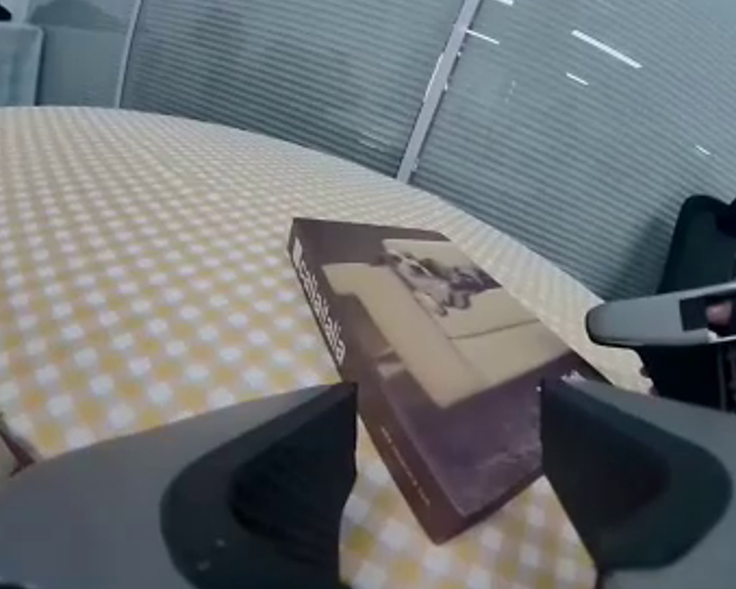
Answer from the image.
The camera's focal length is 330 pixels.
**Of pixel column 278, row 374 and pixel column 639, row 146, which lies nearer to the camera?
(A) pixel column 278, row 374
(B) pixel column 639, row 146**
A

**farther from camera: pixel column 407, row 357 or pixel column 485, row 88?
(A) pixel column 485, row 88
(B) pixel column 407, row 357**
A

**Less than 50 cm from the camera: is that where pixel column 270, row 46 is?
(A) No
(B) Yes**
A

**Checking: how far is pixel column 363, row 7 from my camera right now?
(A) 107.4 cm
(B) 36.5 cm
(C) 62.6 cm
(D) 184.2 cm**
C

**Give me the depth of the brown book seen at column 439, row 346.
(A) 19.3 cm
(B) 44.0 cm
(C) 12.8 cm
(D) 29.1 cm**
A

